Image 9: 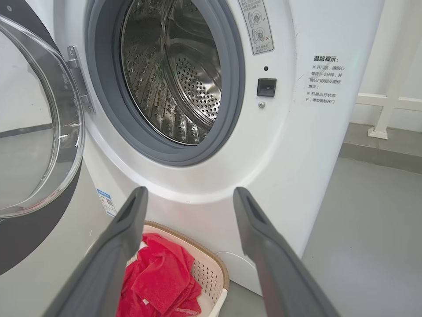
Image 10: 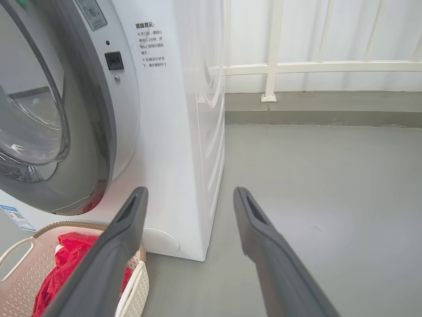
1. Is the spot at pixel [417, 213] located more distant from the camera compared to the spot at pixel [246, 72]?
no
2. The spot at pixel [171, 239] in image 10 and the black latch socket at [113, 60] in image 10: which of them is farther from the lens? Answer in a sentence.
Between the spot at pixel [171, 239] in image 10 and the black latch socket at [113, 60] in image 10, the one lying at greater depth is the spot at pixel [171, 239] in image 10.
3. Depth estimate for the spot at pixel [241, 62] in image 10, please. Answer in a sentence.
The estimated depth of the spot at pixel [241, 62] in image 10 from the camera is 50 in.
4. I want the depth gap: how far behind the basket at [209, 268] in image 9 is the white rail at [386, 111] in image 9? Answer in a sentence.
Relative to the basket at [209, 268] in image 9, the white rail at [386, 111] in image 9 is further back by 24 in.
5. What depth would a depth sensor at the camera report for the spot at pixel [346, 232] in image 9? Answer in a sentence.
Along the camera's viewing axis, the spot at pixel [346, 232] in image 9 is 28 in out.
